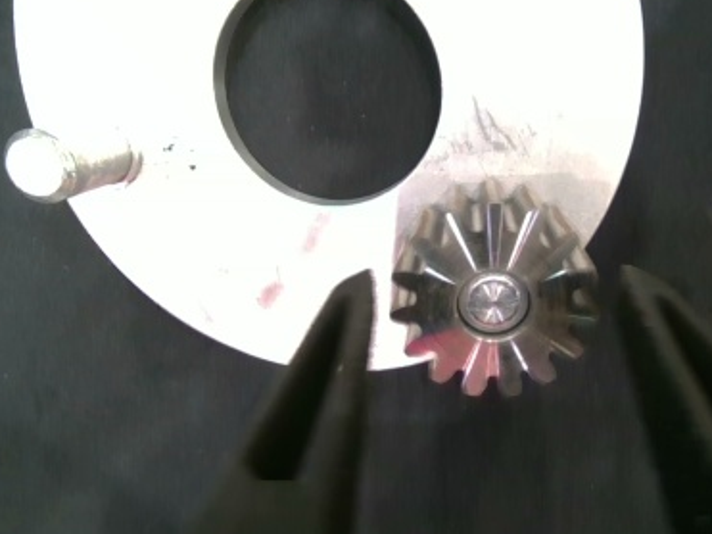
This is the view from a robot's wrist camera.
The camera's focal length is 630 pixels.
[request] Which way, right or left in the camera's view, would the gear move if kicked on the side turned toward the disc?
[reply] right
[request] Which of the two gets the smaller horizontal pixel coordinate, the disc or the gear?
[reply] the disc
